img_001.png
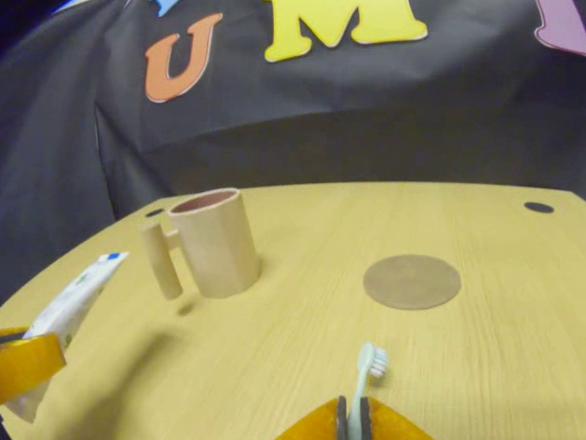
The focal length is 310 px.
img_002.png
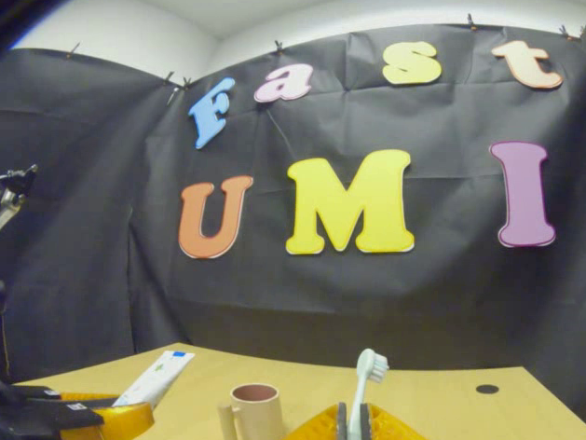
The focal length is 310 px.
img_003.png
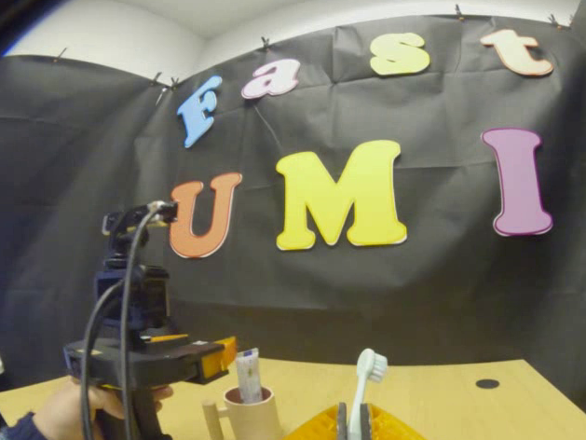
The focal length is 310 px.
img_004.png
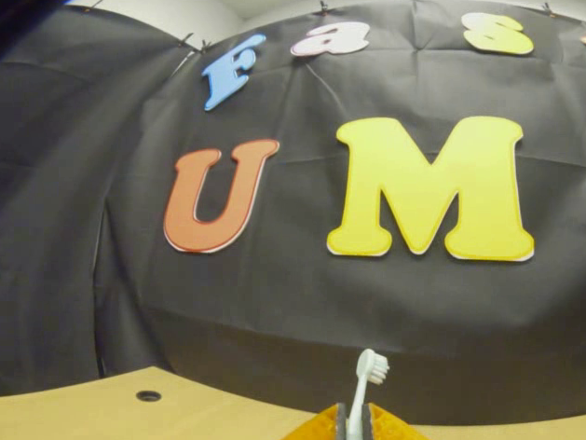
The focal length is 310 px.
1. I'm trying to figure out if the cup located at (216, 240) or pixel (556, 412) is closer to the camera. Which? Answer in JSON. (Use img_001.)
{"answer": "pixel (556, 412)"}
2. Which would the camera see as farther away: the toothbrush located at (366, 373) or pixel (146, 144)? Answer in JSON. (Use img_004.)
{"answer": "pixel (146, 144)"}
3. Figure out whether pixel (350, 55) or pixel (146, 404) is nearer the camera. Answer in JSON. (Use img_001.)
{"answer": "pixel (146, 404)"}
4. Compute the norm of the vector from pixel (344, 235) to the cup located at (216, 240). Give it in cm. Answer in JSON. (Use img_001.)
{"answer_cm": 17.8}
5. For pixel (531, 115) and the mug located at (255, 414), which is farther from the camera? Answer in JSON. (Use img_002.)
{"answer": "pixel (531, 115)"}
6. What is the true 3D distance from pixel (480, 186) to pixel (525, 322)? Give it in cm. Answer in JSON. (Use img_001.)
{"answer_cm": 44.5}
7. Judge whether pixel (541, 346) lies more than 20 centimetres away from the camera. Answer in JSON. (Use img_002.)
{"answer": true}
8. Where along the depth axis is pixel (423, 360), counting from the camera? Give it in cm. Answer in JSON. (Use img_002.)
{"answer_cm": 63.2}
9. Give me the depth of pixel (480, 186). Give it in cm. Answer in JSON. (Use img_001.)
{"answer_cm": 52.1}
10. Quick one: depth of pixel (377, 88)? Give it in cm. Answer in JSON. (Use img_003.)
{"answer_cm": 83.1}
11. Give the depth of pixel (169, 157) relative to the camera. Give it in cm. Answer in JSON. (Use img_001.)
{"answer_cm": 85.0}
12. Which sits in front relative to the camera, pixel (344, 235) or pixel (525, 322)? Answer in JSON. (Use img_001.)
{"answer": "pixel (525, 322)"}
